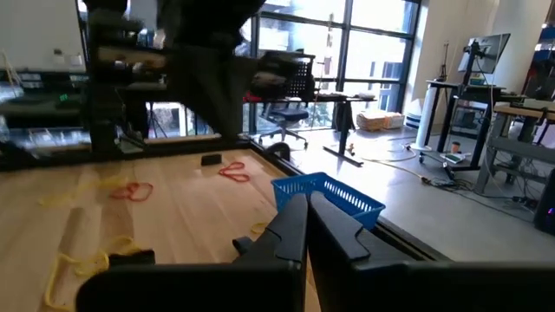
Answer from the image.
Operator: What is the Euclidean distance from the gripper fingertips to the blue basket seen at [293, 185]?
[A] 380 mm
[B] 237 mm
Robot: A
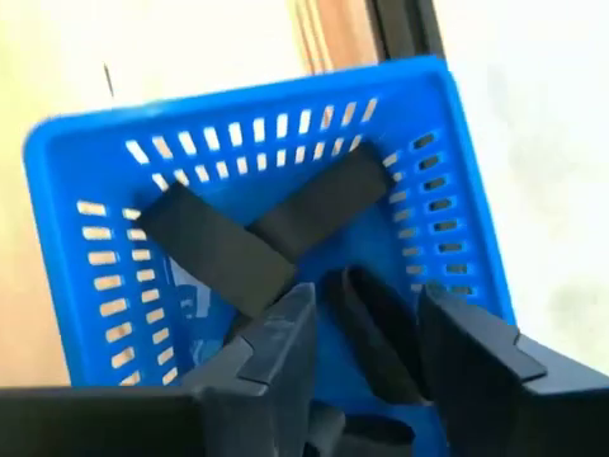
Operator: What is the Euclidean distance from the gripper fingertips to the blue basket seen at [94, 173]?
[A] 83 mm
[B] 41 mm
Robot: A
